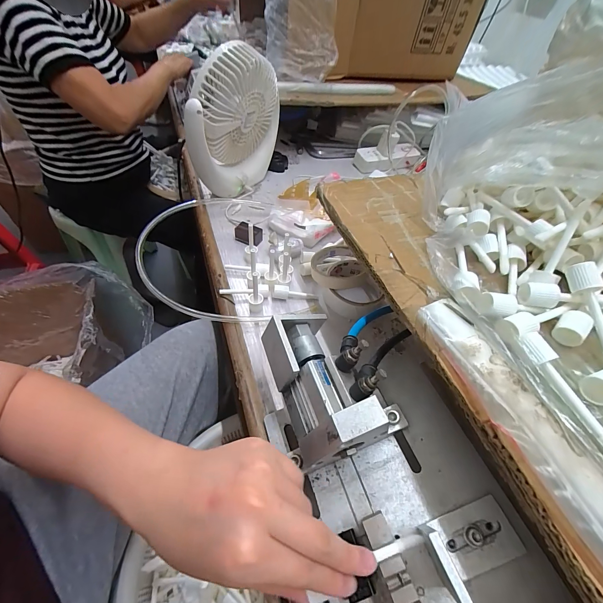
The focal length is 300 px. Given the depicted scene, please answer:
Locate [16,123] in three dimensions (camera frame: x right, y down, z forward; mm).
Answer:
(-1079, -674, 1117)

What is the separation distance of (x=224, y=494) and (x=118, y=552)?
29.5cm

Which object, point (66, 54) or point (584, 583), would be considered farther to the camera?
point (66, 54)

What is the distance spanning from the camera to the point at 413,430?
0.256m

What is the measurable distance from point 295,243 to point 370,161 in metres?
0.344

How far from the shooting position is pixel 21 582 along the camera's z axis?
266mm

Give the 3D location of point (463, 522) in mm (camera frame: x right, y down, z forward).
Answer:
(117, 160, 214)

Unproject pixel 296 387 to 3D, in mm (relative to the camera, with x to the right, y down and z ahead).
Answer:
(-4, 74, 255)

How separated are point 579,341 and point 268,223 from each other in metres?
0.417

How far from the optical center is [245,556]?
0.467 feet

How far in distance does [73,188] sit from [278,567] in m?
0.916

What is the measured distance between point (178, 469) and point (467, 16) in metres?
0.980

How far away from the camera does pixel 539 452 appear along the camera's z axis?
0.151 metres

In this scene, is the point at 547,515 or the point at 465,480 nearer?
the point at 547,515

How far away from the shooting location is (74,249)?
0.967 metres

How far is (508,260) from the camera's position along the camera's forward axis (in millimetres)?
257

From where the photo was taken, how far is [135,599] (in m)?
0.340

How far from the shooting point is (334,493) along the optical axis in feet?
0.802

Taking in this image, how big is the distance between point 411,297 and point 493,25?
1382mm

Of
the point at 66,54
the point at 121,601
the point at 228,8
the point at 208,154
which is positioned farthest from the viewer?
the point at 228,8

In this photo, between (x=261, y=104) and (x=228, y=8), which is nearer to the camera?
(x=261, y=104)

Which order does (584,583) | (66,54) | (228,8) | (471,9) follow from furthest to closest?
(228,8)
(471,9)
(66,54)
(584,583)

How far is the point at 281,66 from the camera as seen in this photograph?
0.556 meters
